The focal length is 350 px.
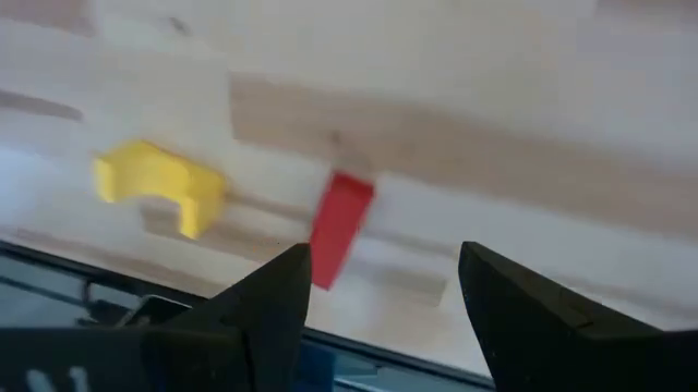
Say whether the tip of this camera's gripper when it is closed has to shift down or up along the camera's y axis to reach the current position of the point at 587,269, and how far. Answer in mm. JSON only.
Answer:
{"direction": "down", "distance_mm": 20}

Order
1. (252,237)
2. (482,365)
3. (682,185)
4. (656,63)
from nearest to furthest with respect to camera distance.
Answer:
(656,63), (682,185), (252,237), (482,365)

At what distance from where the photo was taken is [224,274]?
0.848ft

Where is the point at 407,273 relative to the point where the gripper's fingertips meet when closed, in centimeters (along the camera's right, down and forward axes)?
(2.3, 2.8, 11.1)

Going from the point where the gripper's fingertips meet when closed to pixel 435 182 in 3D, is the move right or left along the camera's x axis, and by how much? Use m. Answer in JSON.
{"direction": "right", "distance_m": 0.032}

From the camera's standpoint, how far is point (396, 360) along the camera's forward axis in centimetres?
26.9

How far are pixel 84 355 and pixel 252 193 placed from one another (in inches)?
7.03

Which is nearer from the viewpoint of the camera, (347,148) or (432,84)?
(432,84)

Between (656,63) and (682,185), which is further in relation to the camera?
(682,185)

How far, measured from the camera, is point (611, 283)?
0.633 ft

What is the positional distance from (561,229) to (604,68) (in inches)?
3.16

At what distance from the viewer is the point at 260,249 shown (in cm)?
23.6

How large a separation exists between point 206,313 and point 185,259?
0.219 meters

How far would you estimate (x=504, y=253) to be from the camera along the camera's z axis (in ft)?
0.645

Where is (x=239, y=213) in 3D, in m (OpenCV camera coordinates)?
(-0.071, 0.010, 0.222)

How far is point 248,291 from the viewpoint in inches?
2.86

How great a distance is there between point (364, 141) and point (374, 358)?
0.588ft

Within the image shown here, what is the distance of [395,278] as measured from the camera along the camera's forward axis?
0.738 feet

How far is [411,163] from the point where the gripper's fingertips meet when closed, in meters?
0.080

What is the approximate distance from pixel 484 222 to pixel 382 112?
0.264ft

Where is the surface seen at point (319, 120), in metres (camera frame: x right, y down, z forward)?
(-0.017, -0.039, 0.176)

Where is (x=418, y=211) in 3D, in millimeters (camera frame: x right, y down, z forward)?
(36, 7, 194)

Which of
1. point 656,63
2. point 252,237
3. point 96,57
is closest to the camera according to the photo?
point 656,63

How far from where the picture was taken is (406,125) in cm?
16.8

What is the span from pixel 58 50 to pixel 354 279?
8.27 inches

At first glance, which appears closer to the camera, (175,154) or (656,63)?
(656,63)

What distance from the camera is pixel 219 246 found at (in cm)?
24.3
